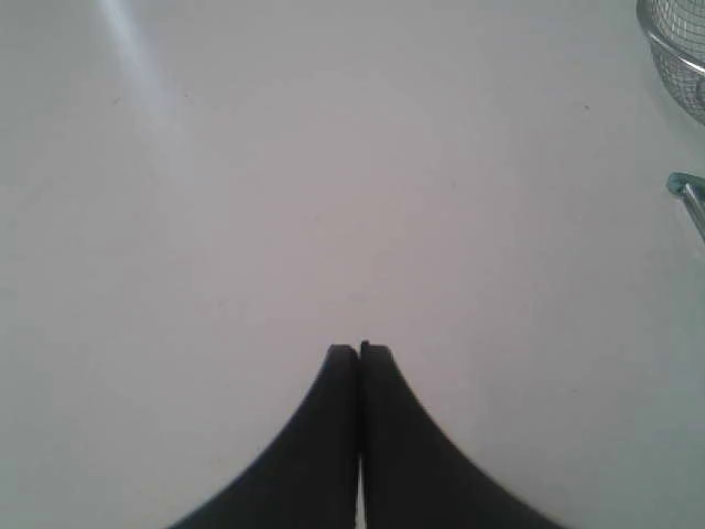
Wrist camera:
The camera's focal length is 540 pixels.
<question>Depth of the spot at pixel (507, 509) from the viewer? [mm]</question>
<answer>Somewhere near 62 millimeters.</answer>
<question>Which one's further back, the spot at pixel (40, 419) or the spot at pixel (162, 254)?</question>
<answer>The spot at pixel (162, 254) is further.</answer>
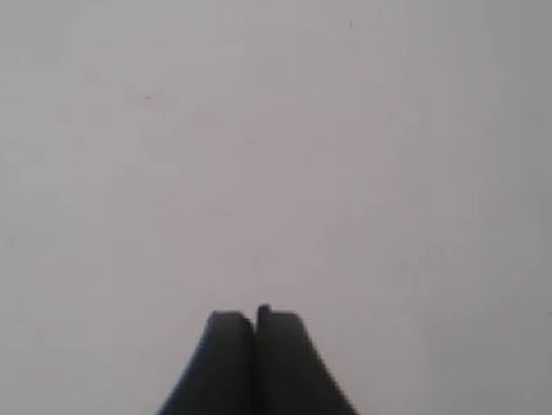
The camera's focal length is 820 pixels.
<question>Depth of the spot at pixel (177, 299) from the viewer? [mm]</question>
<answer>Somewhere near 258 millimeters.</answer>
